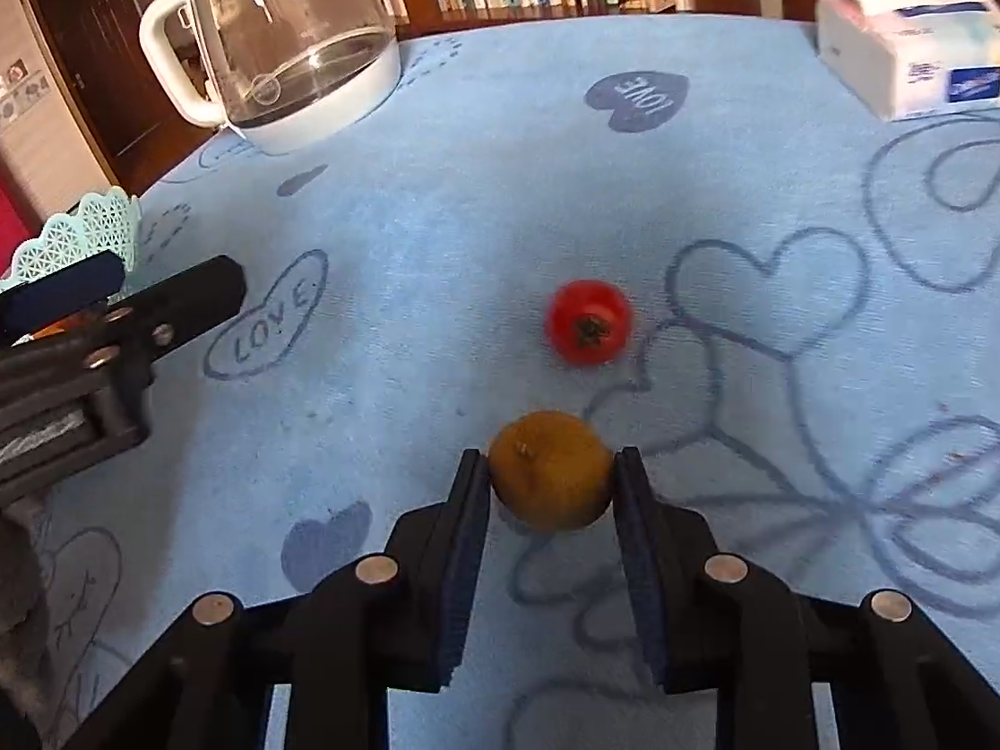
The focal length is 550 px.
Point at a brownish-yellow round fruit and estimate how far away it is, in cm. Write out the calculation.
Position in the image: (547, 459)
Opposite edges: (490, 470), (610, 470)
Span in pixels = 610 - 490 = 120 px
Real span ≈ 2.6 cm
Distance from the camera = focal length · real span / span in pixels = 550 · 2.6 / 120 = 11.9 cm
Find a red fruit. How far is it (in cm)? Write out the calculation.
Position in the image: (588, 317)
Opposite edges: (545, 323), (632, 323)
Span in pixels = 632 - 545 = 87 px
Real span ≈ 2.8 cm
Distance from the camera = focal length · real span / span in pixels = 550 · 2.8 / 87 = 17.7 cm
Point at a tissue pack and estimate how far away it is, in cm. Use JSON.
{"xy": [921, 38], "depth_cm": 21.2}
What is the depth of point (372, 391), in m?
0.20
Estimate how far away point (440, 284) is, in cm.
22.8
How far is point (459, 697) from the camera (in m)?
0.12
